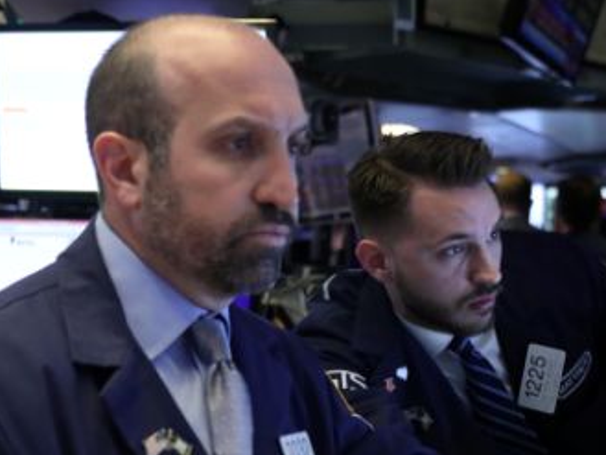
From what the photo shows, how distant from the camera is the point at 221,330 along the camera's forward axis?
1.30m

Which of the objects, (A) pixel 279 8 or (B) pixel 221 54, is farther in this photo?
(A) pixel 279 8

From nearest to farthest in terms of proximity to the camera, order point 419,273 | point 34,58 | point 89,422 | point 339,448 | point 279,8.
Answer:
point 89,422, point 339,448, point 419,273, point 34,58, point 279,8

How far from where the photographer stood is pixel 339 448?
1.43 metres

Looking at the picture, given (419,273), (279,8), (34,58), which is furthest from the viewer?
(279,8)

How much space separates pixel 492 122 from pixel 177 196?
8080 mm

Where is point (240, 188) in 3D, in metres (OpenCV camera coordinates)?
(-0.07, -0.04, 1.26)

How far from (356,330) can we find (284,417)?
69cm

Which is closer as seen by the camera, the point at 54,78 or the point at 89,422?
the point at 89,422

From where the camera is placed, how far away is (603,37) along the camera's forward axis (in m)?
6.77

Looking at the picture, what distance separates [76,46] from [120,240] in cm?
168

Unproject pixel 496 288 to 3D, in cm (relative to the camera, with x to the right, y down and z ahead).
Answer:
(34, 11, 205)

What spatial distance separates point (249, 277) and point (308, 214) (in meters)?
2.16

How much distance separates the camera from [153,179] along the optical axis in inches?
50.2

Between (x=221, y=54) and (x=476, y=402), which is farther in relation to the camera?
(x=476, y=402)

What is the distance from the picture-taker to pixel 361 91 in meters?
5.96

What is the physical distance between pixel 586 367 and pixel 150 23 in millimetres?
1314

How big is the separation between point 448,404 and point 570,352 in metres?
0.41

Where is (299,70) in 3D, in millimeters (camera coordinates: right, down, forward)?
(-17, -568, 4279)

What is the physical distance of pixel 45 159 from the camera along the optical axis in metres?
2.93

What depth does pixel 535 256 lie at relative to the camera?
7.86 feet

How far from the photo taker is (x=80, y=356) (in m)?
1.14

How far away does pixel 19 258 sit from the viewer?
2938 millimetres
